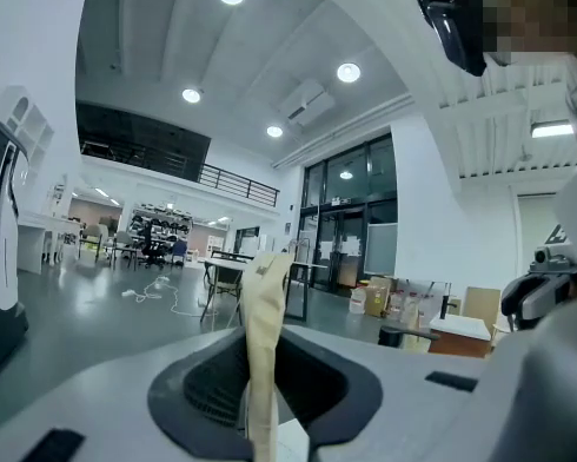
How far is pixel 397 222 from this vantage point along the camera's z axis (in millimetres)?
4188

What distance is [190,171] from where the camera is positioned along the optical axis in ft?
18.488

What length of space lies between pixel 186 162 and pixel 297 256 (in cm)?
528.5

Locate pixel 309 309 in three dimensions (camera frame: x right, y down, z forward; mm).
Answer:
(381, 1332, 2916)

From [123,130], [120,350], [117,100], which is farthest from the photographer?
[123,130]

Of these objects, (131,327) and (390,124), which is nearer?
(131,327)

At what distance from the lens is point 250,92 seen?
4.896 metres

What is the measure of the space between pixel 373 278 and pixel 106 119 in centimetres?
998.8

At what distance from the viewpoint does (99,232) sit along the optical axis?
8.580ft

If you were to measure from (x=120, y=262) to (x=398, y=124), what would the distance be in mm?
7805

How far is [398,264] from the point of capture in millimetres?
3547

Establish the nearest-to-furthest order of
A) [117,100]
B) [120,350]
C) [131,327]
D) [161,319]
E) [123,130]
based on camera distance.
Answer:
[120,350]
[131,327]
[161,319]
[117,100]
[123,130]

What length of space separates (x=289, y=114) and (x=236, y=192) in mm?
3275

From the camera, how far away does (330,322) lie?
2.388 meters

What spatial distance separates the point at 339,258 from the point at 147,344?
4.954 meters

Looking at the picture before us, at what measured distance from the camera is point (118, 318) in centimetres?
99.1

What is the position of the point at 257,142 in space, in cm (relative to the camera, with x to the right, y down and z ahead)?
(-119.1, -369.5, 688.1)

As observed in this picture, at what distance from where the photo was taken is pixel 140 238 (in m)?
4.023

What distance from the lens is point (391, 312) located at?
115.30 inches

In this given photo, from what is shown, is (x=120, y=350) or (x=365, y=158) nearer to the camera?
(x=120, y=350)

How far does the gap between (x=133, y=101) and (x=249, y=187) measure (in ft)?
17.231

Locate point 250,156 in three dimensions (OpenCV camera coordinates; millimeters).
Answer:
(-1501, -3111, 6944)
